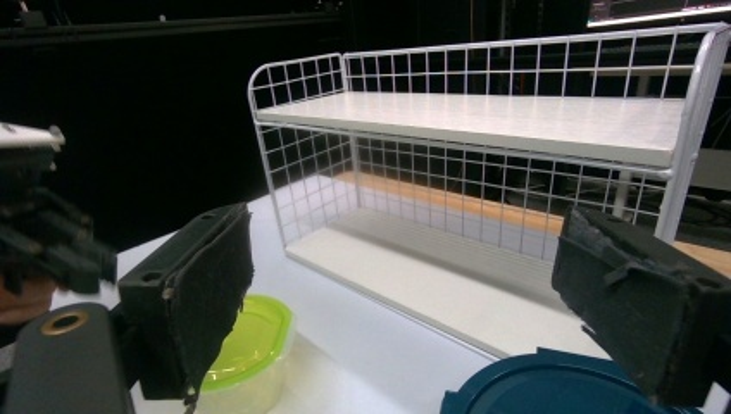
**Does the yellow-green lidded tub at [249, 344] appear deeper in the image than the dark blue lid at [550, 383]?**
Yes.

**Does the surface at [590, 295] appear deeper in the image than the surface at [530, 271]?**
No.

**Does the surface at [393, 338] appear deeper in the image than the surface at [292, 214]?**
No.

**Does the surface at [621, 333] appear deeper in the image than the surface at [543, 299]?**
No.

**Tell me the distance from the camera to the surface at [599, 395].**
21.2 centimeters.

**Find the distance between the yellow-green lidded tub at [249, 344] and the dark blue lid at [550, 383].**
21.2 centimeters.

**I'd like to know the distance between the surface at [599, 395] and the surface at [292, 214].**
50.5 centimeters.

